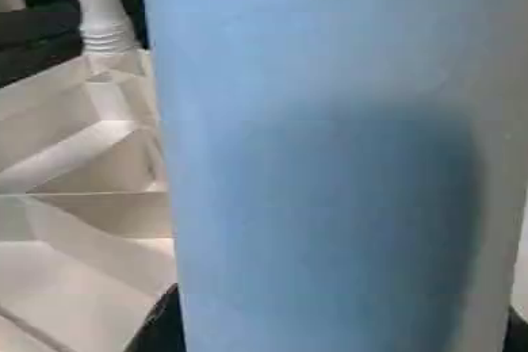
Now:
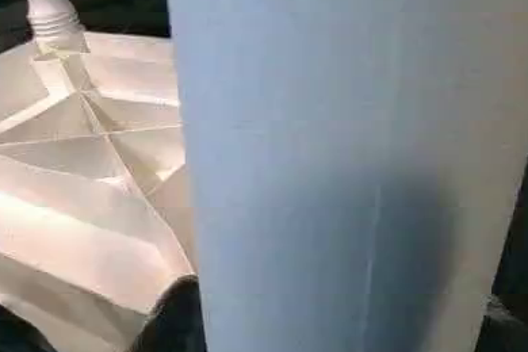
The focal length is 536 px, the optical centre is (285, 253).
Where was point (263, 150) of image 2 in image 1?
out of view
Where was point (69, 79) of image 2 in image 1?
[128, 108]
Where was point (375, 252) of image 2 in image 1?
moved
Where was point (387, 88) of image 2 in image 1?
out of view
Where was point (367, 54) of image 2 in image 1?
out of view
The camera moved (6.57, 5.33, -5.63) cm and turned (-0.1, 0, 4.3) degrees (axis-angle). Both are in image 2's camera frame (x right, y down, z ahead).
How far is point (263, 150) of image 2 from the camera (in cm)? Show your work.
Match in image 1: out of view, so can't triangulate
Depth by eye ~ 5.0 cm
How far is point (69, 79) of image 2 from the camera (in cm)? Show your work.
Match in image 1: (128, 108)
Lens distortion: small
With the camera's turn undone = (128, 108) rotated by (0.1, 0, -4.3) degrees = (117, 119)
Shift in x = 117 - 69 = 48 px
Pixels from centre = 117 - 285 = -168 px
Depth = (focal length * move right - pixels from centre * move ahead) / shift = (536 * 6.57 - (-168) * (-5.63)) / 48 = (3521.52 - 945.84) / 48 = 2575.68 / 48 = 53.7 cm
